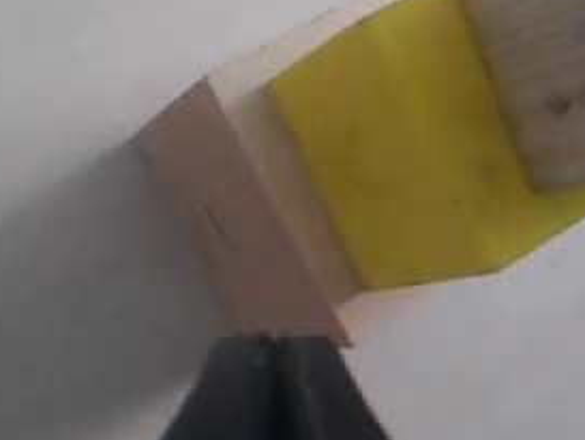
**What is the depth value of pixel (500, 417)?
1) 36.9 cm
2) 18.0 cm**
1

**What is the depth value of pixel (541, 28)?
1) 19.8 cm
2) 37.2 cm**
1

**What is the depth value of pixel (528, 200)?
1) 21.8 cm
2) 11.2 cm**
1

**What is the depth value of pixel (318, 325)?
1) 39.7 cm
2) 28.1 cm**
2

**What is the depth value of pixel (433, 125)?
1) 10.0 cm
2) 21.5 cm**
2

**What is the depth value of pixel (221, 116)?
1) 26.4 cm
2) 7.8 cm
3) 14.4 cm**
1

